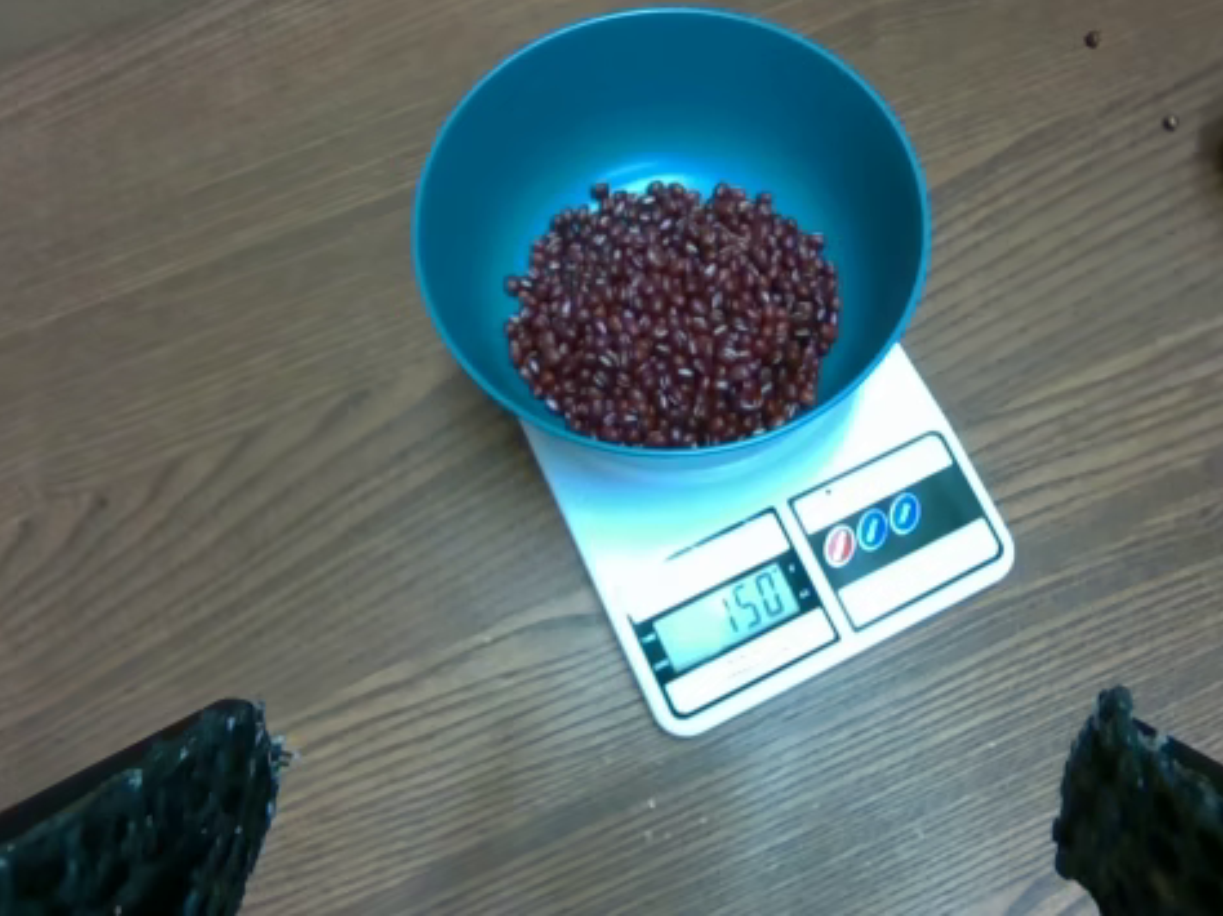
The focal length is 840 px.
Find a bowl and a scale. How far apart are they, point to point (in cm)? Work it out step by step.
Bowl: pixel (692, 99), depth ≈ 32.6 cm
Scale: pixel (777, 553), depth ≈ 32.0 cm
Difference across the image ≈ 17.9 cm
Depth difference = 32.6 − 32.0 = 0.6 cm
Total distance = √(difference across the image² + depth difference²) = √(17.9² + 0.6²) = 17.9 cm
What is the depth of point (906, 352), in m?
0.369
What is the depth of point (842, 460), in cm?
32.9
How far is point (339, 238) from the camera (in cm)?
39.1
